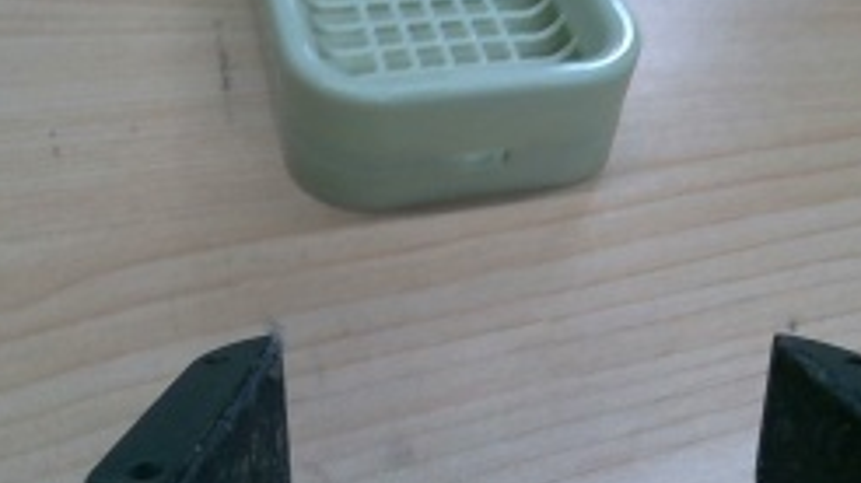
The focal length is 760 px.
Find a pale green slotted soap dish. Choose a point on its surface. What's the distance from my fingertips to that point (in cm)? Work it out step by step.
Where the fingertips would meet: at (509, 393), depth ≈ 11.4 cm
Pale green slotted soap dish: at (456, 43), depth ≈ 19.3 cm
Ahead = object depth − fingertip depth = 19.3 − 11.4 = 7.9 cm
Right of the fingertips ≈ -0.7 cm
Down from the fingertips ≈ -8.4 cm
Straight-line distance = √(ahead² + right² + down²) = √(7.9² + (-0.7)² + (-8.4)²) = 11.6 cm
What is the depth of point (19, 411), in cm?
14.9
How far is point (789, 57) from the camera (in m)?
0.237
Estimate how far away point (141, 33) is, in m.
0.209
